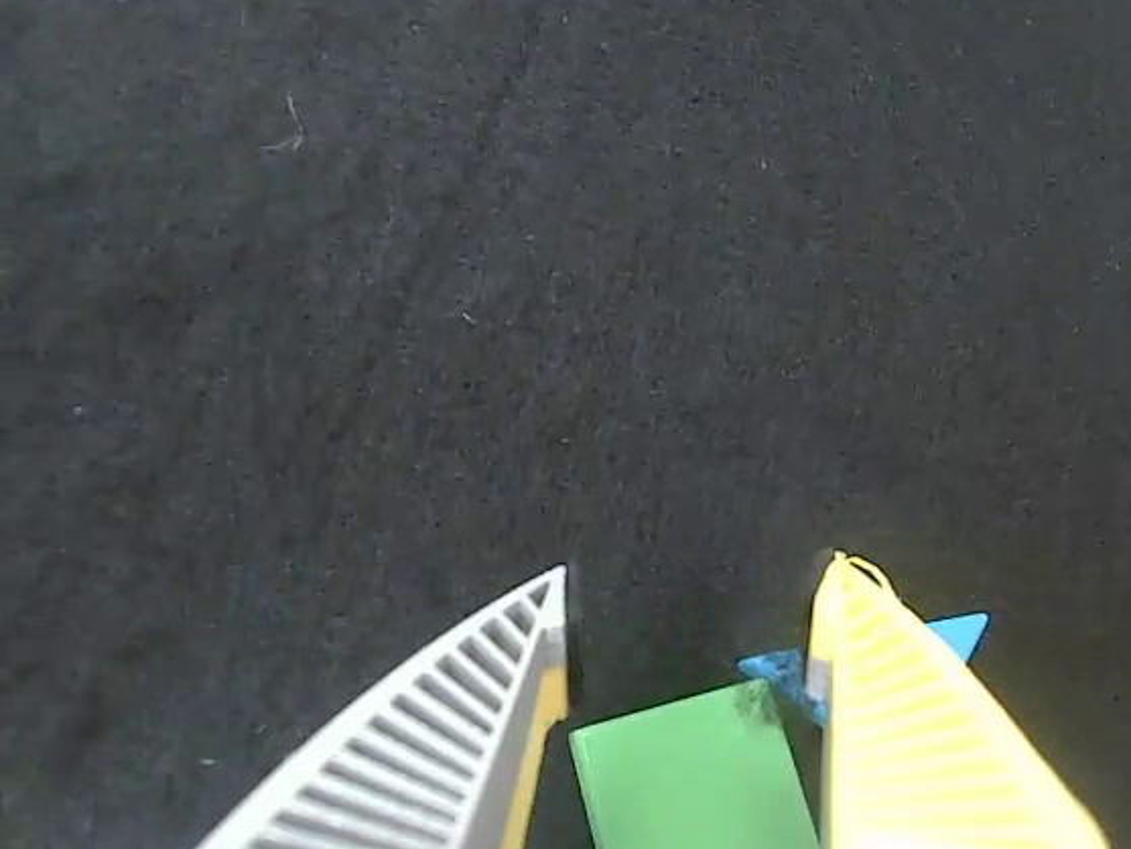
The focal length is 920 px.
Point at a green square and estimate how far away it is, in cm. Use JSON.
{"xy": [691, 811], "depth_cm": 14.9}
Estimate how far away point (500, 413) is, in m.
0.178
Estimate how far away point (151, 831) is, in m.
0.144
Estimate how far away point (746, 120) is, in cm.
20.9
